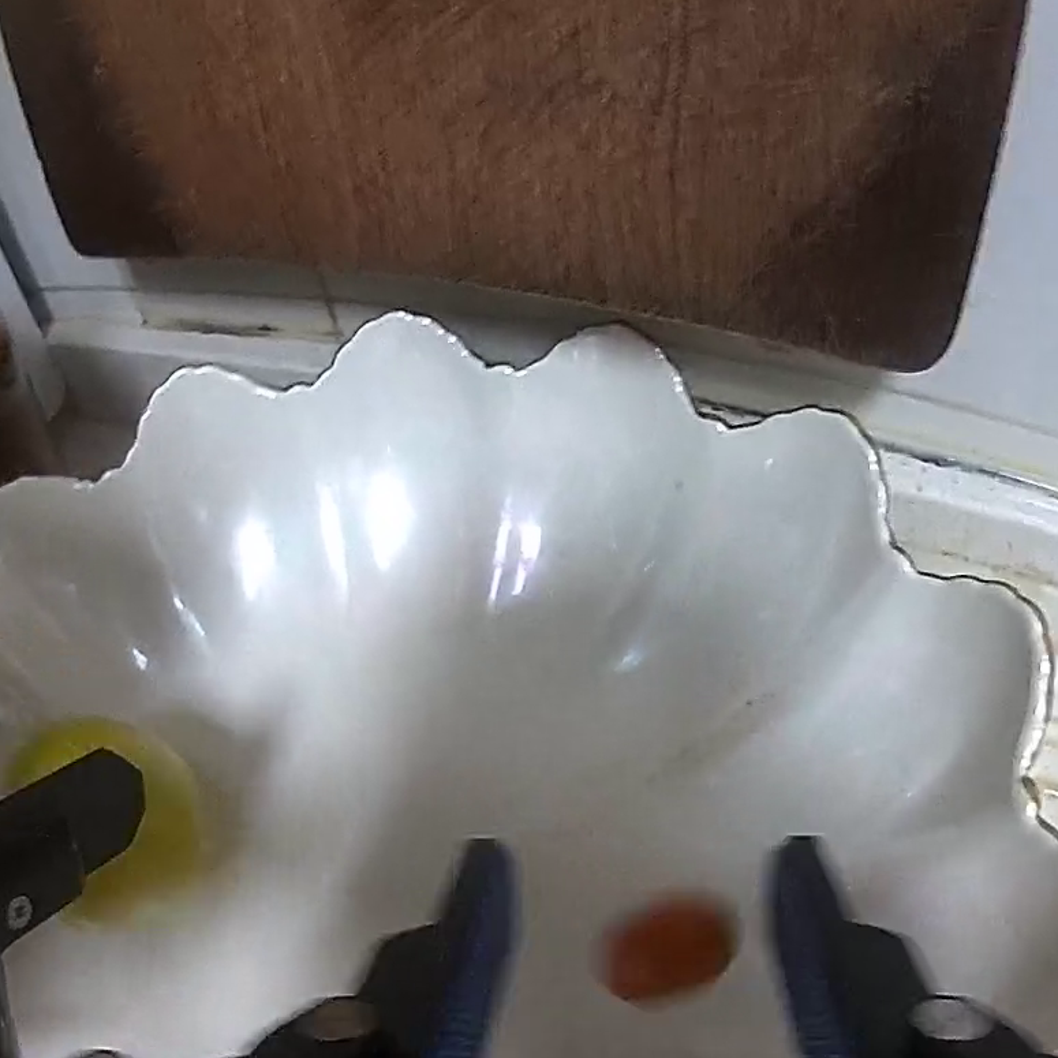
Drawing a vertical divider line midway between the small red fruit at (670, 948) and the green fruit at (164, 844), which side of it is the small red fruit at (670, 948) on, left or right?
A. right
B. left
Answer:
A
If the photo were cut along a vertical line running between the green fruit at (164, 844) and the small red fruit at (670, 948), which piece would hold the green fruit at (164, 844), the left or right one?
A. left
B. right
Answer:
A
